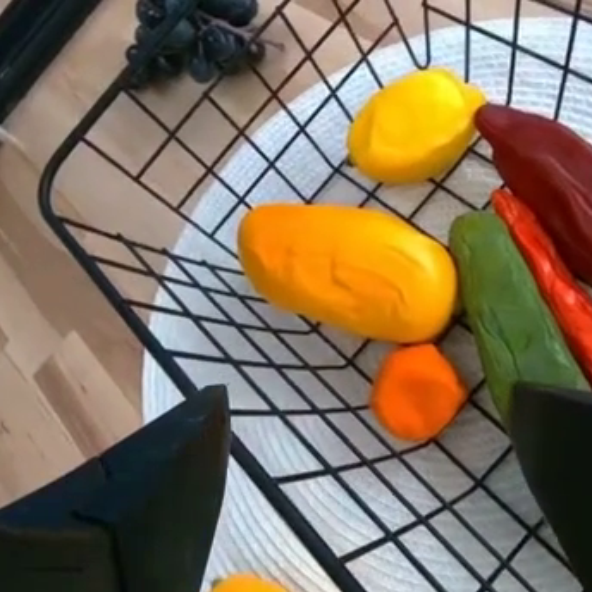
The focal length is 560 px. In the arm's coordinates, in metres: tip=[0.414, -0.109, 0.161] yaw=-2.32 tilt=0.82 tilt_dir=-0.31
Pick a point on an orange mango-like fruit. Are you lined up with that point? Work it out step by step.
Orange mango-like fruit: pixel (348, 271)
Going straight down, the gripper lands at: (499, 472)
Offset right in the image: about -0.047 m
Offset up in the image: about 0.081 m
Image right, in the arm's axes = (cos(yaw), sin(yaw)) = (cos(-2.32), sin(-2.32)) = (-0.681, -0.732)
Image up, in the arm's axes = (-sin(yaw), cos(yaw)) = (0.732, -0.681)
Move = offset right * image right + offset up * image up = -0.047 * (-0.681, -0.732) + 0.081 * (0.732, -0.681) = (0.091, -0.021) m
Goal = tip + move = (0.414, -0.109) + (0.091, -0.021) = (0.505, -0.130) m
Distance to move = sqrt(0.091^2 + (-0.021)^2) = 0.093 m
Lined up (within 0.02 m)? 0.093 >= 0.02, so no
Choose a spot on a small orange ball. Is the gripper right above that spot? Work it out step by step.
Small orange ball: pixel (422, 391)
Going straight down, the gripper lands at: (499, 472)
Offset right in the image: about -0.024 m
Offset up in the image: about 0.031 m
Image right, in the arm's axes = (cos(yaw), sin(yaw)) = (cos(-2.32), sin(-2.32)) = (-0.681, -0.732)
Image up, in the arm's axes = (-sin(yaw), cos(yaw)) = (0.732, -0.681)
Move = offset right * image right + offset up * image up = -0.024 * (-0.681, -0.732) + 0.031 * (0.732, -0.681) = (0.039, -0.004) m
Goal = tip + move = (0.414, -0.109) + (0.039, -0.004) = (0.453, -0.113) m
Distance to move = sqrt(0.039^2 + (-0.004)^2) = 0.039 m
Lined up (within 0.02 m)? 0.039 >= 0.02, so no
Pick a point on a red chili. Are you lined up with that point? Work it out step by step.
Red chili: pixel (585, 327)
Going straight down, the gripper lands at: (499, 472)
Offset right in the image: about 0.044 m
Offset up in the image: about 0.053 m
Image right, in the arm's axes = (cos(yaw), sin(yaw)) = (cos(-2.32), sin(-2.32)) = (-0.681, -0.732)
Image up, in the arm's axes = (-sin(yaw), cos(yaw)) = (0.732, -0.681)
Move = offset right * image right + offset up * image up = 0.044 * (-0.681, -0.732) + 0.053 * (0.732, -0.681) = (0.009, -0.068) m
Goal = tip + move = (0.414, -0.109) + (0.009, -0.068) = (0.423, -0.177) m
Distance to move = sqrt(0.009^2 + (-0.068)^2) = 0.069 m
Lined up (within 0.02 m)? 0.069 >= 0.02, so no
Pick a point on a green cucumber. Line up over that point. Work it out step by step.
Green cucumber: pixel (515, 310)
Going straight down, the gripper lands at: (499, 472)
Offset right in the image: about 0.018 m
Offset up in the image: about 0.060 m
Image right, in the arm's axes = (cos(yaw), sin(yaw)) = (cos(-2.32), sin(-2.32)) = (-0.681, -0.732)
Image up, in the arm's axes = (-sin(yaw), cos(yaw)) = (0.732, -0.681)
Move = offset right * image right + offset up * image up = 0.018 * (-0.681, -0.732) + 0.060 * (0.732, -0.681) = (0.032, -0.054) m
Goal = tip + move = (0.414, -0.109) + (0.032, -0.054) = (0.446, -0.163) m
Distance to move = sqrt(0.032^2 + (-0.054)^2) = 0.063 m
Already lined up (within 0.02 m)? 0.063 >= 0.02, so no
